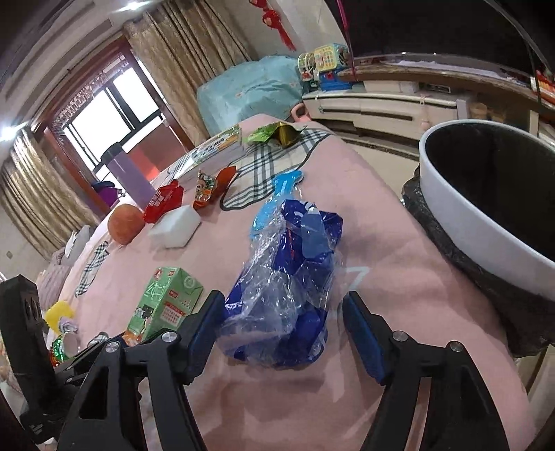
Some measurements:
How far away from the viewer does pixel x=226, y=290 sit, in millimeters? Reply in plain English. The depth of pixel x=226, y=290 is 167 mm.
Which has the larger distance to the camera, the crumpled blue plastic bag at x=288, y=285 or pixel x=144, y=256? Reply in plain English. Of the crumpled blue plastic bag at x=288, y=285 and pixel x=144, y=256, the more remote from the camera is pixel x=144, y=256.
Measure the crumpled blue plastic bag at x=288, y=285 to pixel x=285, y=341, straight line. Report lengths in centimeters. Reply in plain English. A string stretched from the crumpled blue plastic bag at x=288, y=285 to pixel x=285, y=341 would measure 2.8 cm.
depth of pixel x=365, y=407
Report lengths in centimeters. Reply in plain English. Pixel x=365, y=407 appears at a camera distance of 7.4 cm.
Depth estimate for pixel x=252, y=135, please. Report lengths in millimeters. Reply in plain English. Relative to the camera, pixel x=252, y=135 sits at a depth of 337 mm.
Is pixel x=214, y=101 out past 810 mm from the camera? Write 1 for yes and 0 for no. 1
